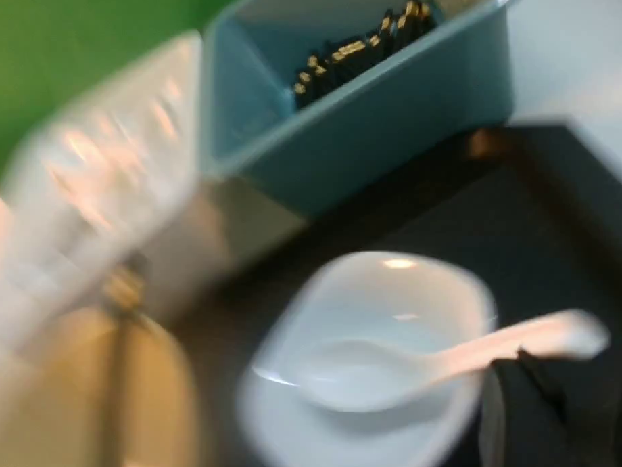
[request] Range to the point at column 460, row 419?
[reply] 25.2cm
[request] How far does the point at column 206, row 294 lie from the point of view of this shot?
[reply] 46.2cm
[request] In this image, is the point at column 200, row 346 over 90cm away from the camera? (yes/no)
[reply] no
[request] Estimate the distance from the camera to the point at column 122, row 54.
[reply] 63.9cm
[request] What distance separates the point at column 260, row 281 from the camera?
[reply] 42.9cm
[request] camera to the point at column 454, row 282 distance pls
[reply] 29.8cm
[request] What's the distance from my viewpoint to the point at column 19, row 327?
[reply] 46.0cm
